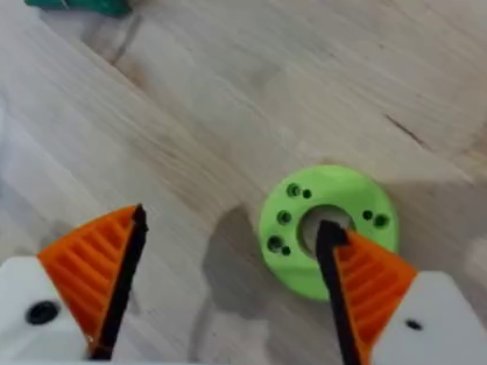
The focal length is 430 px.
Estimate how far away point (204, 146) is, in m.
0.319
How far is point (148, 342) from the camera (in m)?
0.331
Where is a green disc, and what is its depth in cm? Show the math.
Pixel: (312, 198)
Edges: (268, 265), (380, 187)
Span in pixels = √((380 - 268)² + (265 - 187)²) = 136 px
Physical span ≈ 8.7 cm
Depth = focal length × physical span / span in pixels = 430 × 8.7 / 136 = 27.5 cm
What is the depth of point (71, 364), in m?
0.118
